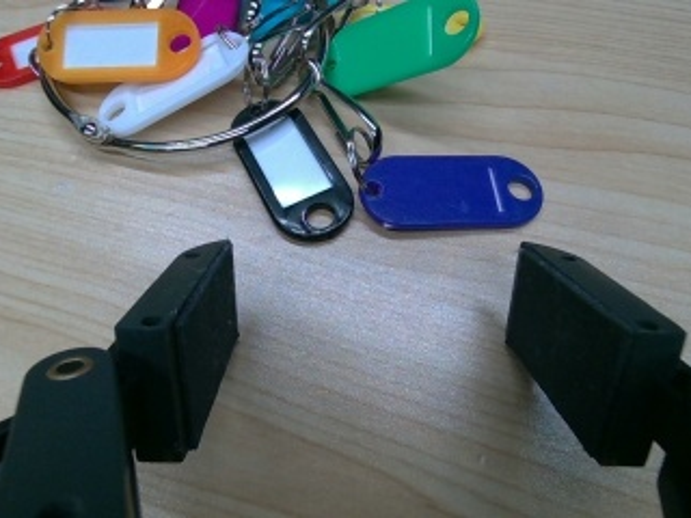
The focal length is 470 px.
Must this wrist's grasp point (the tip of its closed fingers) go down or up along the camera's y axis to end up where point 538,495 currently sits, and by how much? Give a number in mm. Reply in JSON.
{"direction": "down", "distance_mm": 41}

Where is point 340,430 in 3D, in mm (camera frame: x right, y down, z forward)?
(-1, 37, 100)

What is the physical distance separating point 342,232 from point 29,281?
7.8 centimetres

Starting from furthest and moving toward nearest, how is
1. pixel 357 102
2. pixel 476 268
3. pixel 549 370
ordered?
pixel 357 102 > pixel 476 268 > pixel 549 370

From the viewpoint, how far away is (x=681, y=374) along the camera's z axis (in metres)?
0.065

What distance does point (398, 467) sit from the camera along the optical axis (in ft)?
0.318

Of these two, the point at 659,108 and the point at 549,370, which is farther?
the point at 659,108

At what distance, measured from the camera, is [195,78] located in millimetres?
132

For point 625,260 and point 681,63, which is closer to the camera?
point 625,260

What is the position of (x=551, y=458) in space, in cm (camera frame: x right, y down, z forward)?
(4.3, 4.2, 9.9)

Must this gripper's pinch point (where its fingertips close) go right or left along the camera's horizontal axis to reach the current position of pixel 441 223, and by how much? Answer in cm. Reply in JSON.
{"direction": "right", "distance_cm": 1.8}

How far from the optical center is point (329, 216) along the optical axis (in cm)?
12.2

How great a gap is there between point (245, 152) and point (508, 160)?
72 millimetres

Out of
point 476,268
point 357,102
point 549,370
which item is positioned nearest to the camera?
point 549,370

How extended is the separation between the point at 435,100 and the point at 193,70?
7.2 centimetres

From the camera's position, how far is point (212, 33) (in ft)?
0.481

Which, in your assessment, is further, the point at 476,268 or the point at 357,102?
the point at 357,102

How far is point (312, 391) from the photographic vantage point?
0.103m

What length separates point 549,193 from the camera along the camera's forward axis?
0.128 m

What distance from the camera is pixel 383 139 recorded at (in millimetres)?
135

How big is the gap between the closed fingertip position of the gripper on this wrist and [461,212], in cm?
3.1

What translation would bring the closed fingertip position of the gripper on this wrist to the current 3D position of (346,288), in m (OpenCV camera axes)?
(-0.006, 0.001, 0.002)

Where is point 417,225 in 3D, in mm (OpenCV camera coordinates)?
(18, -8, 119)

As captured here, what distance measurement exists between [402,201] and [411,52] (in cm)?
4.2

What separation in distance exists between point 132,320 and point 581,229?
109 mm

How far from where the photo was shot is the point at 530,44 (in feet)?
0.507

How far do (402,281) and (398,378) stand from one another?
0.024 meters
